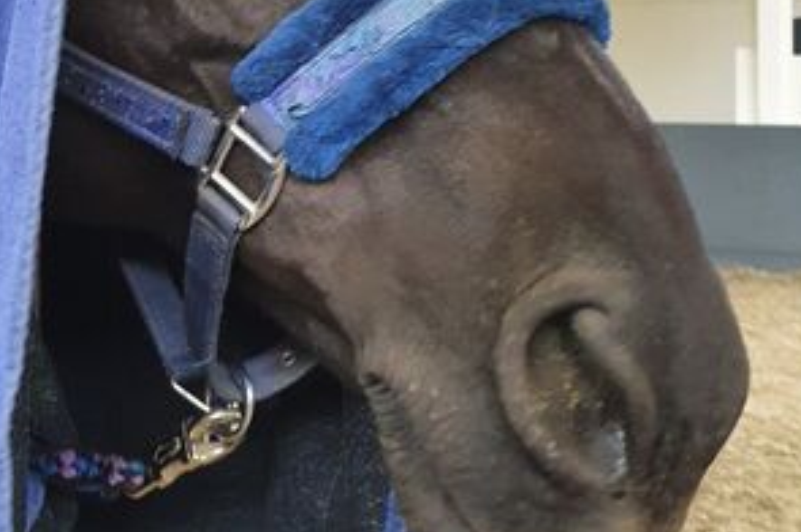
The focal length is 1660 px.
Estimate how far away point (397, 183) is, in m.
0.743
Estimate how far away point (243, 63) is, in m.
0.775
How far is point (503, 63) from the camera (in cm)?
74.3
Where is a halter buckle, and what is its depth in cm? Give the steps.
Location: (234, 188)
Edges: (232, 118), (259, 223)
Span in pixels = sqrt((259 - 232)**2 + (223 - 118)**2) = 108 px
Physical span ~ 5.1 cm
Distance = focal length * physical span / span in pixels = 1660 * 5.1 / 108 = 78.4 cm
